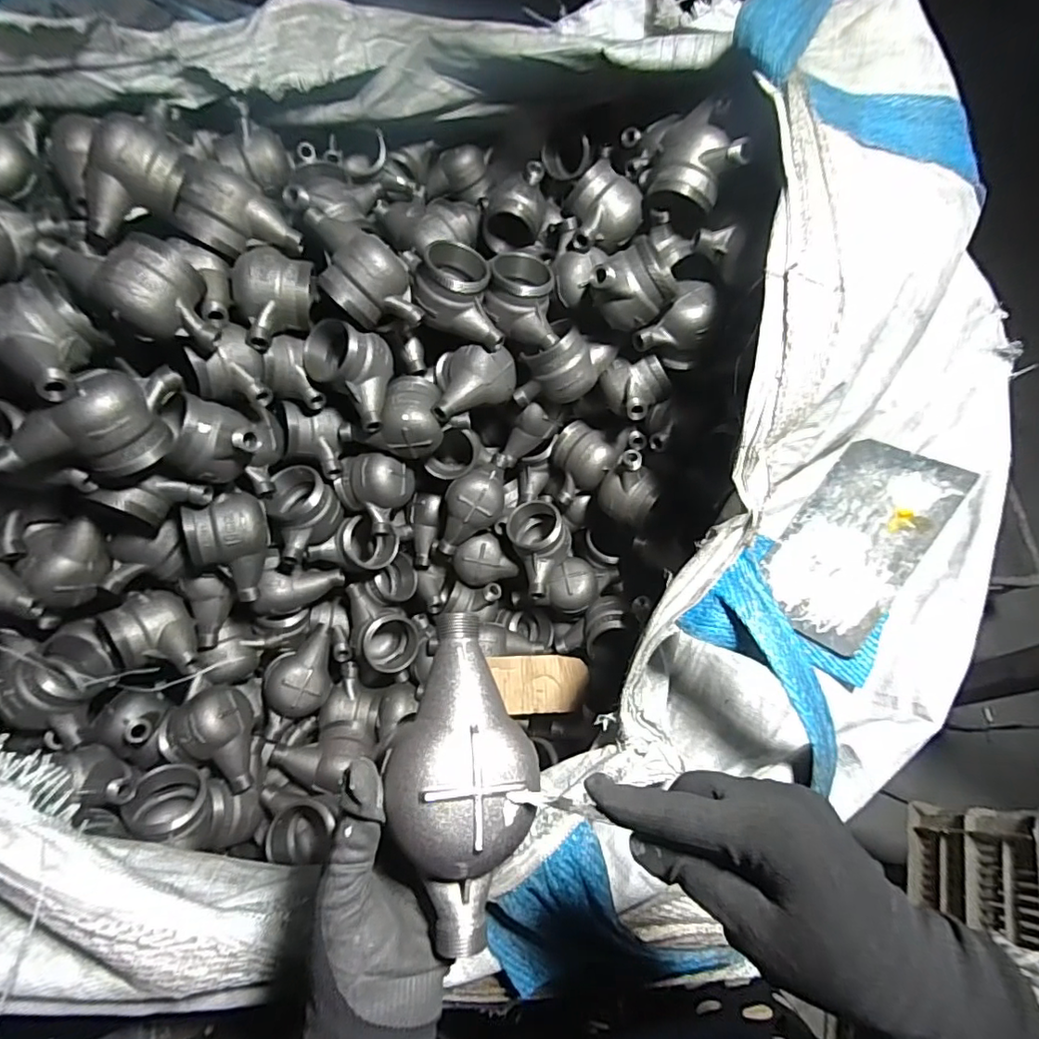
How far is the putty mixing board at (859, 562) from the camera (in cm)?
56.9
